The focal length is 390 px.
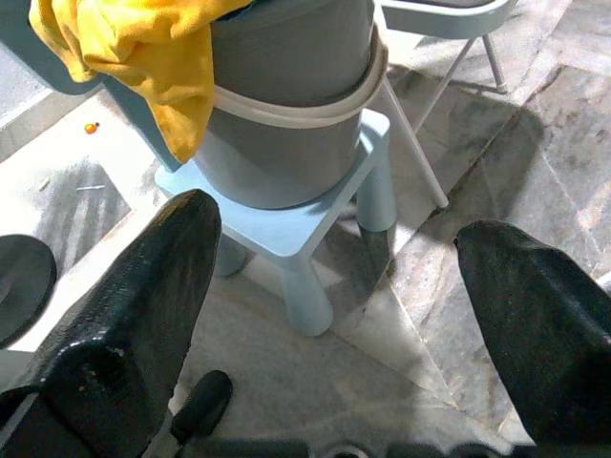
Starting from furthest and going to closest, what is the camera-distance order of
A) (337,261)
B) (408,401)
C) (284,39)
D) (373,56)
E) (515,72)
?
(515,72), (337,261), (408,401), (373,56), (284,39)

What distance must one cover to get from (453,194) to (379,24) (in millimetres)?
501

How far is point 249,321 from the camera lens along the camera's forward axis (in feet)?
2.495

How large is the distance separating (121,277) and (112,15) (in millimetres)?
248

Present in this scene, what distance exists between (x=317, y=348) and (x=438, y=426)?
0.783ft

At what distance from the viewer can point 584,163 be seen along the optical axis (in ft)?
2.781

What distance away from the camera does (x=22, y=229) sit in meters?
0.954

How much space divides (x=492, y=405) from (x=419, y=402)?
118 millimetres

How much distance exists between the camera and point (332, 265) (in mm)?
797

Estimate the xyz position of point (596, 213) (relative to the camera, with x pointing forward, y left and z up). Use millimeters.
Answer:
(786, -603, 25)

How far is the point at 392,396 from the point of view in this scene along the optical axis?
662 mm

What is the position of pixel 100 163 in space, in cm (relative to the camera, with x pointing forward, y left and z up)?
(102.7, 54.7, 16.6)

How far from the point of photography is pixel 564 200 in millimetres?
808

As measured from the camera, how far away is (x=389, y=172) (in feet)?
2.330

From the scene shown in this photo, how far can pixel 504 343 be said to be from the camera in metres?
0.081

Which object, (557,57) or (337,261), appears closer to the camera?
(337,261)

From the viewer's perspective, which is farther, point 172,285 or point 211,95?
point 211,95

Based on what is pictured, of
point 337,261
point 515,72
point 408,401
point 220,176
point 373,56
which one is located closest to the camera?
point 373,56

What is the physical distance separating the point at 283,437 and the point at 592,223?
0.733 m

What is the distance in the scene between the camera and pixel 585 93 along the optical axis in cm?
94.5

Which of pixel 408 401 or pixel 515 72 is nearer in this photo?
pixel 408 401

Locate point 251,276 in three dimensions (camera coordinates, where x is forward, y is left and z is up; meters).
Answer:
(0.809, 0.111, -0.107)

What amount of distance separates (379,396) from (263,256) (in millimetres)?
338
